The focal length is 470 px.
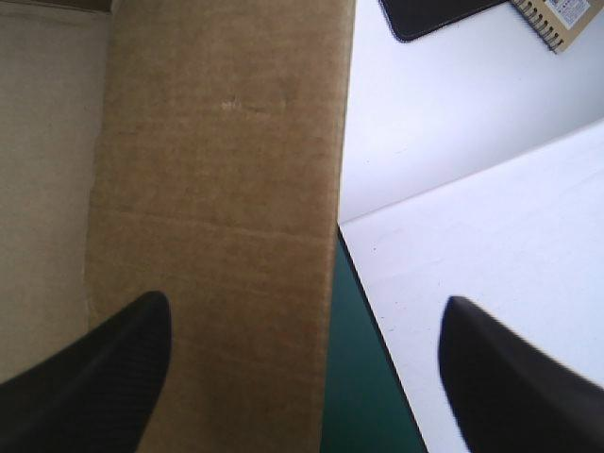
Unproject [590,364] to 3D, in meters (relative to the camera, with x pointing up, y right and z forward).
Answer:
(-0.117, 0.211, 0.343)

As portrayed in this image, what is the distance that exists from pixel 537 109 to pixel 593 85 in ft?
0.18

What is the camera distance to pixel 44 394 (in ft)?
0.24

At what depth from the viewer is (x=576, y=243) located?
34.6 centimetres

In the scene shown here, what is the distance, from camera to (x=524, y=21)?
0.41 metres

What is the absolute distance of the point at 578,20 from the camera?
40.1 cm

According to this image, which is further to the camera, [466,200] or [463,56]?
[463,56]

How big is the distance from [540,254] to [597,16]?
22.3 centimetres

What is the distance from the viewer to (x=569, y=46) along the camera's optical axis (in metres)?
0.41

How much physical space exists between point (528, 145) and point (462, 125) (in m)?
0.06

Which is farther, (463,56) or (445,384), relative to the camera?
(463,56)

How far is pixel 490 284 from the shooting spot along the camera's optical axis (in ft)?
1.11

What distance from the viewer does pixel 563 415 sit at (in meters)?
0.07

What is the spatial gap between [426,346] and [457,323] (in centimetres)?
23.8

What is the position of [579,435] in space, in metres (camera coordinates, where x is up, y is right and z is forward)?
(-0.032, 0.039, 0.065)

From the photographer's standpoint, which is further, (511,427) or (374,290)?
(374,290)

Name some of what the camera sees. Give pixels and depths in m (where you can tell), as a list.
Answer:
- brown board panel (217, 188)
- spiral notebook (565, 14): 0.399 m

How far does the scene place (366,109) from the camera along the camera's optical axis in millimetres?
390
